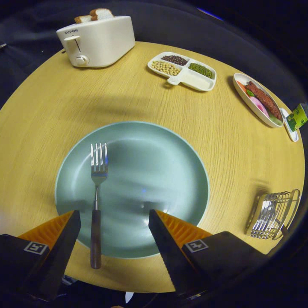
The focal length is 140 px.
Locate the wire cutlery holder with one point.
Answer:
(275, 214)

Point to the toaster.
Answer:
(95,41)

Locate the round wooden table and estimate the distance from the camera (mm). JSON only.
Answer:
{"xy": [44, 128], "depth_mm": 193}

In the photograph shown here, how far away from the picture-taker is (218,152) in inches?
8.76

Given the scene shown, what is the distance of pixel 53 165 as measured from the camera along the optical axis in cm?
17.4

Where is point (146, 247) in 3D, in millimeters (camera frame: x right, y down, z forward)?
(0, 138, 146)

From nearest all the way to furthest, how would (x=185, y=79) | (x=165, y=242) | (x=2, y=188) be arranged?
1. (x=165, y=242)
2. (x=2, y=188)
3. (x=185, y=79)

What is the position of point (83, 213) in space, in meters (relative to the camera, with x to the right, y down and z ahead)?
(-0.088, 0.091, 0.151)

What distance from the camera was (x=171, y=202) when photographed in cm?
17.7

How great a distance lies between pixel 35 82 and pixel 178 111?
0.393 meters

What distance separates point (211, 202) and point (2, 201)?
372mm

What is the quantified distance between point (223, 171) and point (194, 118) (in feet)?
0.374

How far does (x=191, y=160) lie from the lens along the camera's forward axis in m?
0.189

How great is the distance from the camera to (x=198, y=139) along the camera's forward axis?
0.224 m

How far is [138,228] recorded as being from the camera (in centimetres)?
15.8

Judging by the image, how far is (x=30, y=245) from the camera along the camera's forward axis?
0.134 feet

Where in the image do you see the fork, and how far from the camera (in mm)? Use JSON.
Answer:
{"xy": [95, 200], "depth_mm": 160}

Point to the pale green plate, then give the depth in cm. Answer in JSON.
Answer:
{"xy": [155, 171], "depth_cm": 18.9}

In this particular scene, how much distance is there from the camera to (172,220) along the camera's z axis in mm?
121

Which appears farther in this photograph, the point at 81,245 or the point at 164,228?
the point at 81,245

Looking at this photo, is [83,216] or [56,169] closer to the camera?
[83,216]

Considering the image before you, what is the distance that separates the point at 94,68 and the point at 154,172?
12.65 inches
